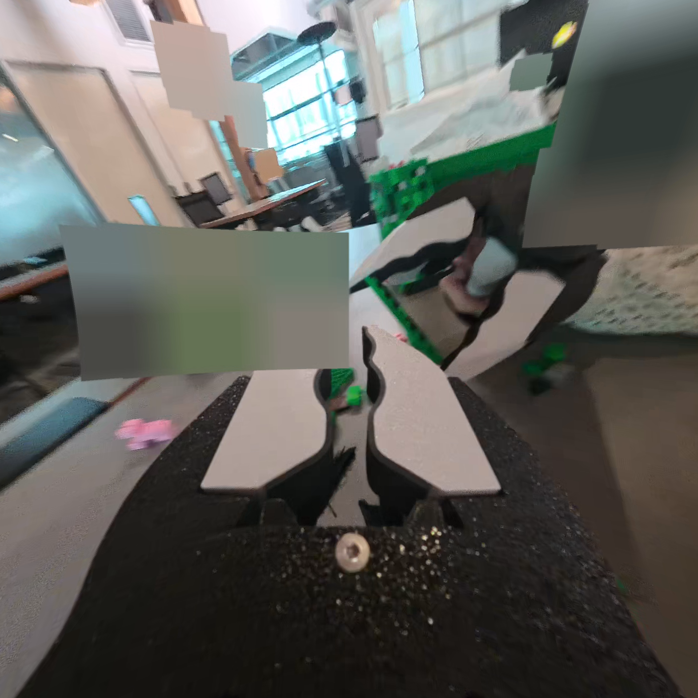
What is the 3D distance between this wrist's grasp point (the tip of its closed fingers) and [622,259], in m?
0.211

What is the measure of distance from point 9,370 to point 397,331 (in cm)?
204.4

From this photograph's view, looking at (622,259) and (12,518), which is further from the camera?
(12,518)

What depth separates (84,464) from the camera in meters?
0.282

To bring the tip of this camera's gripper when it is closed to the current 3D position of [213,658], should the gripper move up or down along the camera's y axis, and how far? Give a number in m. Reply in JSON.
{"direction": "down", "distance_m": 0.050}

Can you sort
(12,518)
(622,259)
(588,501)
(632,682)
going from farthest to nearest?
(12,518) > (622,259) > (588,501) > (632,682)

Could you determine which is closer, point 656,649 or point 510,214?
point 656,649

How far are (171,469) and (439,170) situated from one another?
20.14 inches

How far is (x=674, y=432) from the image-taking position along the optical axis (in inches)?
6.39

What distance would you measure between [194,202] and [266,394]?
363.1cm

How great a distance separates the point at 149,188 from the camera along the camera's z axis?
3.627 m

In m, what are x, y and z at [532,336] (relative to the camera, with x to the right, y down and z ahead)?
(0.099, -0.007, 0.158)

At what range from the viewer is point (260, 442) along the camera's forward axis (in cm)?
7.3

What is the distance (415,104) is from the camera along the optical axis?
517 mm

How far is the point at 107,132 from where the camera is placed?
324.2 centimetres

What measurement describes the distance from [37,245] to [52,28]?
2.100 metres

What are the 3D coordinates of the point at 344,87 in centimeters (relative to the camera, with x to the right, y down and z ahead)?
(-6.5, -406.9, 454.9)

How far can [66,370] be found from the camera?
8.464 feet

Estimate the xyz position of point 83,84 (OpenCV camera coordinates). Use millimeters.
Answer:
(-2767, -2756, 3051)

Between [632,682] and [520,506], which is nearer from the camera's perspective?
[632,682]

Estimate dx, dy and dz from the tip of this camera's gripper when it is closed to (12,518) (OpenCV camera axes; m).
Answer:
(-0.285, 0.152, 0.103)

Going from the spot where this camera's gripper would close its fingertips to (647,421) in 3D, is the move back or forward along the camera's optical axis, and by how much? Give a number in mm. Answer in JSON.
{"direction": "forward", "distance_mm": 27}

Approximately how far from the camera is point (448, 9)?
4.722m

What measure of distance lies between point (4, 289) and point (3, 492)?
4.344 ft

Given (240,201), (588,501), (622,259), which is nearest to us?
(588,501)

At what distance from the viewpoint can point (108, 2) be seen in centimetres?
317.7

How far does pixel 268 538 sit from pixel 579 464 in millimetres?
182
